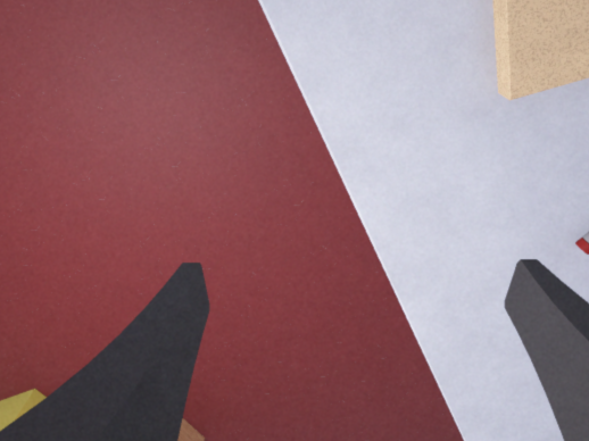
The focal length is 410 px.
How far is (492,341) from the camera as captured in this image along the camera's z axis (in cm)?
45.7

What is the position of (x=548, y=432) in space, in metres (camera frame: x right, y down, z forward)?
(0.361, 0.301, 0.552)

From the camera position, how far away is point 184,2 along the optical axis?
925mm

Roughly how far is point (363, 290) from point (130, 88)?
2.956 ft

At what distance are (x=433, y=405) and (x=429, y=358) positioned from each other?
1412mm

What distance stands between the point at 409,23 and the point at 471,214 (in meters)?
0.178

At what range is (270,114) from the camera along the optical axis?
3.438 ft

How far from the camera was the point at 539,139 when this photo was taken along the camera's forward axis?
329 mm

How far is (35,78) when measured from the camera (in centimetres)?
102.8

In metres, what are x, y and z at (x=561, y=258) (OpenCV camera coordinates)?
(0.268, 0.038, 0.392)

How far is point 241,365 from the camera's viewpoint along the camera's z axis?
1.565 meters

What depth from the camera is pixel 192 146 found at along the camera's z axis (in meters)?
1.102

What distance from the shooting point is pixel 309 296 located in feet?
4.493

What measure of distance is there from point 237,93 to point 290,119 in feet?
0.478

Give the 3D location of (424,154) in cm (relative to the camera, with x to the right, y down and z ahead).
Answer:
(11.1, -5.7, 34.0)

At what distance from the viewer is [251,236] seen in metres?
1.250
